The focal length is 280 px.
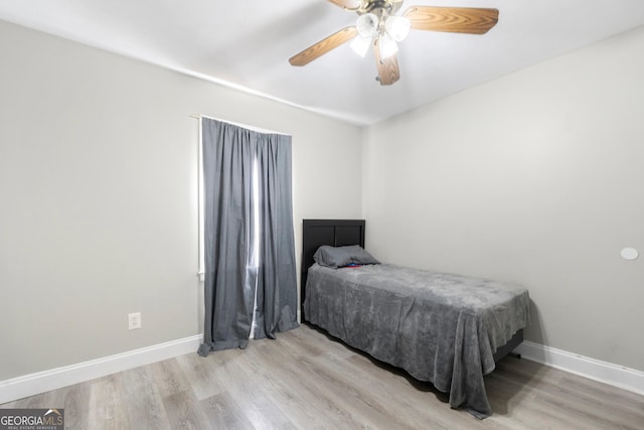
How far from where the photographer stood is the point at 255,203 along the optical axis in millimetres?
2859

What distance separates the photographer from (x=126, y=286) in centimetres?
222

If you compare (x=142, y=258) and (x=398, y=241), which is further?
(x=398, y=241)

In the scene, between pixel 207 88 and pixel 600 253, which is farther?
pixel 207 88

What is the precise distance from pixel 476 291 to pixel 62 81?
337 centimetres

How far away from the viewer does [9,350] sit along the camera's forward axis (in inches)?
71.9

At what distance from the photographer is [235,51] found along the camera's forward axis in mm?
2160

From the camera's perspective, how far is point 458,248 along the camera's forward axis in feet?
9.38

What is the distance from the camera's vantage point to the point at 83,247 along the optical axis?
2062 mm

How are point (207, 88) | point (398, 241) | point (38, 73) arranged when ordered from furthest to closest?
point (398, 241) → point (207, 88) → point (38, 73)

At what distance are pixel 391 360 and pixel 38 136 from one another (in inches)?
117

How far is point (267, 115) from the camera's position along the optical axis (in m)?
3.00

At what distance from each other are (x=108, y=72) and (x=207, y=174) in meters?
1.02

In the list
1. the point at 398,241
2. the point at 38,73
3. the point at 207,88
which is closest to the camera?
the point at 38,73

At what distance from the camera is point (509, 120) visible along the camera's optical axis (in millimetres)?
2523

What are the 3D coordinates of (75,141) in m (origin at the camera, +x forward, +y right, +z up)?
(2.04, -1.77, 0.53)

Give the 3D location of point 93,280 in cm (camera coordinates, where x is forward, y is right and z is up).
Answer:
(210, -170, -48)

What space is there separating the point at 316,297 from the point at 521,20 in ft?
9.16

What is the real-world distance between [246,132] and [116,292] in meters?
1.75

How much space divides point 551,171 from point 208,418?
304 centimetres

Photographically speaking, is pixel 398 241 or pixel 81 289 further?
pixel 398 241

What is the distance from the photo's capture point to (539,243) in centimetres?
235

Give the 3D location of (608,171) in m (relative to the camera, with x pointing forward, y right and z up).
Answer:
(2.05, 2.08, 0.31)
